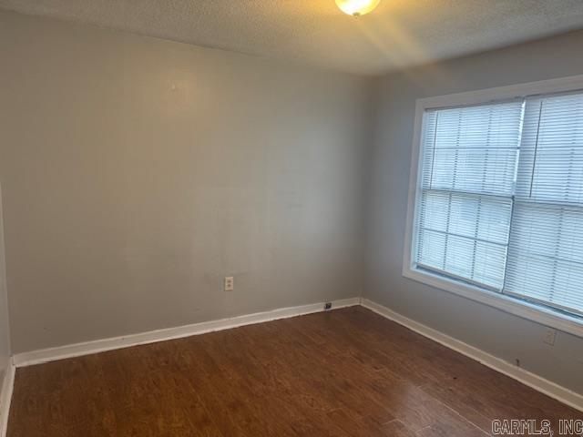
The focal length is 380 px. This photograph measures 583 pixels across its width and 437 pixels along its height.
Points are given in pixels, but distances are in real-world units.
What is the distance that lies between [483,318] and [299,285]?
62.3 inches

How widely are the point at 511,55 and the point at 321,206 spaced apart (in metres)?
1.91

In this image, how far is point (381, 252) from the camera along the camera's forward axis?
12.5ft

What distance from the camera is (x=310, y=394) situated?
2.41 metres

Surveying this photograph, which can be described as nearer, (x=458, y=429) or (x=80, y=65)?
(x=458, y=429)

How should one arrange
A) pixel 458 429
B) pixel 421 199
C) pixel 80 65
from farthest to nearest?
pixel 421 199, pixel 80 65, pixel 458 429

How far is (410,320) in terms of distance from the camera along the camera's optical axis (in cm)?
350

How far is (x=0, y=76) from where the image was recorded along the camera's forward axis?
2359 millimetres

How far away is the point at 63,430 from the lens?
2010 millimetres

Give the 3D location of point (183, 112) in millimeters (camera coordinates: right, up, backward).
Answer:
(-823, 809, -2916)

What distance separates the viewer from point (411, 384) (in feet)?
8.41

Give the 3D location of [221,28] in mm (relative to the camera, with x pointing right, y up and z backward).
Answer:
(-459, 1252, -2521)

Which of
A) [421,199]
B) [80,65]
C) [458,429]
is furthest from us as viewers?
[421,199]

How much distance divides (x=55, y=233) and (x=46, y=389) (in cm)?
99

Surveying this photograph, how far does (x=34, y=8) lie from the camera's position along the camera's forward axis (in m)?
2.29

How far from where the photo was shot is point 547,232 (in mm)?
2523

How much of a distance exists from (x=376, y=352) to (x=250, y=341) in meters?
1.00

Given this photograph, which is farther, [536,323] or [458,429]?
[536,323]

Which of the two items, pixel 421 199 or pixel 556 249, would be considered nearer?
pixel 556 249

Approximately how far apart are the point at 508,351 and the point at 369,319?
1.22m

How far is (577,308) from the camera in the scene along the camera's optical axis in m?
2.40

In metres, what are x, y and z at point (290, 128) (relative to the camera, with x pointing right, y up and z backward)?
(-0.01, 0.80, -3.40)

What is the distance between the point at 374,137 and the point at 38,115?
2.83 m
